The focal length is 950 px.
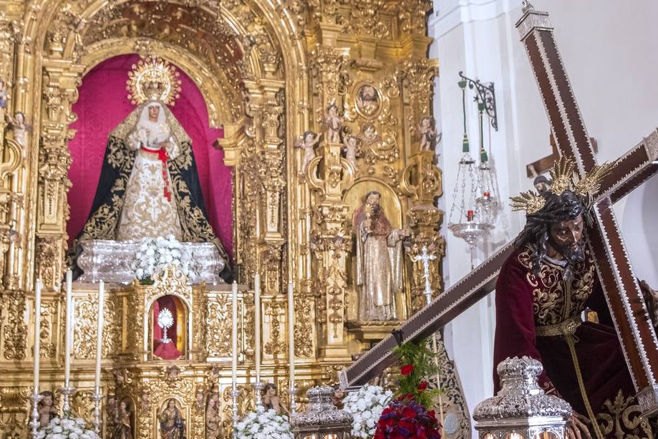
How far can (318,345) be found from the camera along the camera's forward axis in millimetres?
12005

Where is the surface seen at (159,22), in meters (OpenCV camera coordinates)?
(-2.32, -2.70, 13.10)

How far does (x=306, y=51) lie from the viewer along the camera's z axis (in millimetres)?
12816

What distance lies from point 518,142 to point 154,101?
508cm

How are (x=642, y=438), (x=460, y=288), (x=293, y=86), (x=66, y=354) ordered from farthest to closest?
(x=293, y=86) > (x=66, y=354) > (x=460, y=288) > (x=642, y=438)

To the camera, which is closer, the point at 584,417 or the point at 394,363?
the point at 584,417

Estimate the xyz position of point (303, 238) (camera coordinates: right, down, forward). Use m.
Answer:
(-0.33, 0.24, 12.21)

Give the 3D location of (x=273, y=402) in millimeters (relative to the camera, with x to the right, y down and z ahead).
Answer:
(-655, 2149, 11137)

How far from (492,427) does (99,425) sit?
25.8 ft

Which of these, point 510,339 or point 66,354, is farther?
point 66,354

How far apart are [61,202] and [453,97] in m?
4.92

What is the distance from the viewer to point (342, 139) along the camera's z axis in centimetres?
1262

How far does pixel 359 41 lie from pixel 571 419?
9874 millimetres

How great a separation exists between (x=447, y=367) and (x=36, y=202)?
700cm

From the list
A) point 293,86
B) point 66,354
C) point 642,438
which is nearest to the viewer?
point 642,438

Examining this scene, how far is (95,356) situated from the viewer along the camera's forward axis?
11142mm

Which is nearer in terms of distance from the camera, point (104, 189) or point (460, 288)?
point (460, 288)

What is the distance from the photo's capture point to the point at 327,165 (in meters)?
12.3

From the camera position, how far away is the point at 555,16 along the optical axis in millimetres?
10263

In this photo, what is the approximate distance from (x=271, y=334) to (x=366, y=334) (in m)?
1.20

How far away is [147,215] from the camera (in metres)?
12.4

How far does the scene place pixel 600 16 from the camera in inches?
380

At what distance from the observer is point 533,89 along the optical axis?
10.5 meters
